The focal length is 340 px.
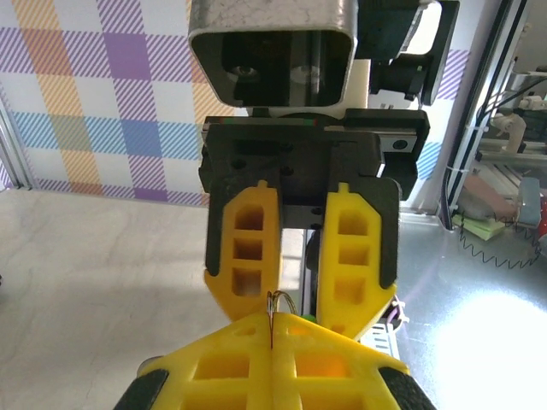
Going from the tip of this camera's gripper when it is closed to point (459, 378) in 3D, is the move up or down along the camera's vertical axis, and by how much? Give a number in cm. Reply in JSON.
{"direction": "down", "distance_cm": 18.7}

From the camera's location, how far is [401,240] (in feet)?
2.20

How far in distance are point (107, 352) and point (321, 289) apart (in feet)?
1.43

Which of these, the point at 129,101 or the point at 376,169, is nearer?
the point at 376,169

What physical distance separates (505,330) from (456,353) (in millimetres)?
100

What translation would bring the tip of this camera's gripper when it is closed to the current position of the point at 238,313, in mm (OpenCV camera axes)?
(-11, 2, 24)

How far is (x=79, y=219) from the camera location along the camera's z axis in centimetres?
70.0

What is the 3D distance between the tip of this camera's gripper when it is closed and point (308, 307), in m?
0.45

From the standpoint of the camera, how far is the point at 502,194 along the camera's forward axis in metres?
0.84

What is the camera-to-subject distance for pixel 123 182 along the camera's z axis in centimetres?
84.7

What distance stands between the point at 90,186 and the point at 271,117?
2.811 feet

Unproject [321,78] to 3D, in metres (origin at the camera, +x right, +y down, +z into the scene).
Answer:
(0.017, -0.042, 0.109)

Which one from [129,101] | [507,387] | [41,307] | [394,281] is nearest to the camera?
[394,281]

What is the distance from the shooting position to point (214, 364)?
73 millimetres

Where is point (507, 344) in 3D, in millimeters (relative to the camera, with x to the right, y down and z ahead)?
(338, 196, 471)

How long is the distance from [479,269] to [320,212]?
570 mm

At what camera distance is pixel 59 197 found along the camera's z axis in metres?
0.77

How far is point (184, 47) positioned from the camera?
2.163 ft

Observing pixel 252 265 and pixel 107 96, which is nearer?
pixel 252 265

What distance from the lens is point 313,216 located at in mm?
167

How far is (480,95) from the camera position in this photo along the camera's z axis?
23.66 inches

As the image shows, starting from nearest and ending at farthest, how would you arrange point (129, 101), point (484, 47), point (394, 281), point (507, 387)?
point (394, 281), point (507, 387), point (484, 47), point (129, 101)

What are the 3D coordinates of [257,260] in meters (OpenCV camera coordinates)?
(-0.004, 0.020, 0.126)

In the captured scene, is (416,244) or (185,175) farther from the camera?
(185,175)

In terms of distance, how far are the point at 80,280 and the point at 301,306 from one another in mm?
365

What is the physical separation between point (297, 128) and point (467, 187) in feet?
2.60

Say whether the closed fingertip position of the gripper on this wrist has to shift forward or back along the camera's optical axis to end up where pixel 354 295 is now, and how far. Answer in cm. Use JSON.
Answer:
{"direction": "forward", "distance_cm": 2.6}
